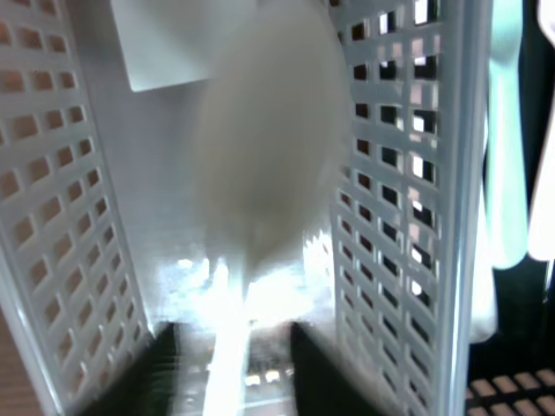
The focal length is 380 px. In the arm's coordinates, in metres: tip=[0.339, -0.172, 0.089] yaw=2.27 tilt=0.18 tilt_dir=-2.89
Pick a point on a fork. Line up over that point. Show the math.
Fork: pixel (548, 235)
Going straight down, the gripper lands at: (212, 221)
Gap right in the image ≈ 0.179 m
Gap up in the image ≈ -0.009 m
Image right, in the arm's axes = (cos(yaw), sin(yaw)) = (cos(2.27), sin(2.27)) = (-0.644, 0.765)
Image up, in the arm's axes = (-sin(yaw), cos(yaw)) = (-0.765, -0.644)
Move = gap right * image right + gap up * image up = 0.179 * (-0.644, 0.765) + (-0.009) * (-0.765, -0.644) = (-0.108, 0.143) m
Target = tip + move = (0.339, -0.172) + (-0.108, 0.143) = (0.231, -0.029) m
Distance to move = sqrt((-0.108)^2 + 0.143^2) = 0.179 m
Lined up before the move (within 0.02 m)? 0.179 >= 0.02, so no
